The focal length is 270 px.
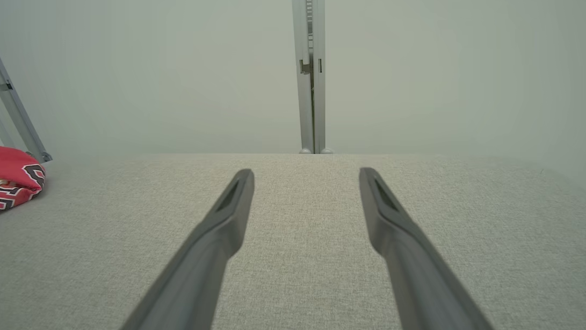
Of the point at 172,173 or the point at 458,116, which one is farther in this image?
the point at 458,116

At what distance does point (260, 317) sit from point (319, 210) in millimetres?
145

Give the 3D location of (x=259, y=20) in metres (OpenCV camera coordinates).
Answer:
(-0.084, -0.368, 0.663)

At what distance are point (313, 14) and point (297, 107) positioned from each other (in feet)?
0.793

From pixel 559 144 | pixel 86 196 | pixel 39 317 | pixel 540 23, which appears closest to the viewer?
pixel 39 317

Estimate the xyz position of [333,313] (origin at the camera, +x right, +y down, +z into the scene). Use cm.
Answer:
(3.5, 12.7, 23.1)

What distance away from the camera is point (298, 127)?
2.591 feet

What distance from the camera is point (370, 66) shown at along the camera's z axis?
672 mm

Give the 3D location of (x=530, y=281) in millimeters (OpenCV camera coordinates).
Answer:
(220, 108, 238)

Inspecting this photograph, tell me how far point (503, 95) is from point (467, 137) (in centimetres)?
13.1

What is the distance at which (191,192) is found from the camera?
397 millimetres

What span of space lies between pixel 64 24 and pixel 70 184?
586 millimetres

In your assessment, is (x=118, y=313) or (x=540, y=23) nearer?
(x=118, y=313)

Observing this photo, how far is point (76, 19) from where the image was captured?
2.372ft

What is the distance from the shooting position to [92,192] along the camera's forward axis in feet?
1.393

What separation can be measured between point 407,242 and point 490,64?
758 millimetres

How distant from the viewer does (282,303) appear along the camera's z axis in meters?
0.241

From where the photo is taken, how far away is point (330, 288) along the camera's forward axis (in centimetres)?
25.0

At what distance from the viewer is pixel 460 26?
59.6 cm

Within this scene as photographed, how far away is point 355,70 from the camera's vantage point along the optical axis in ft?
2.243

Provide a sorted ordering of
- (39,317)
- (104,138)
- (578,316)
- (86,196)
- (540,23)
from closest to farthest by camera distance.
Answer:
1. (578,316)
2. (39,317)
3. (86,196)
4. (540,23)
5. (104,138)

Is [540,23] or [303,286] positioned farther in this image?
[540,23]

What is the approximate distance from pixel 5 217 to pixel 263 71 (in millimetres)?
592
